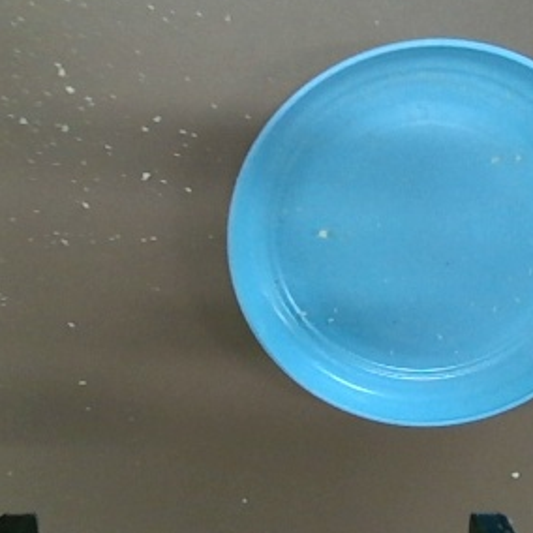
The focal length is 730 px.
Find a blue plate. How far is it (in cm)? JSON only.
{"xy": [432, 209], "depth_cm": 36.8}
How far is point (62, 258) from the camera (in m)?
0.391
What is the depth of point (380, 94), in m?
0.347
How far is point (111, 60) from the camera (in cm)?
35.7
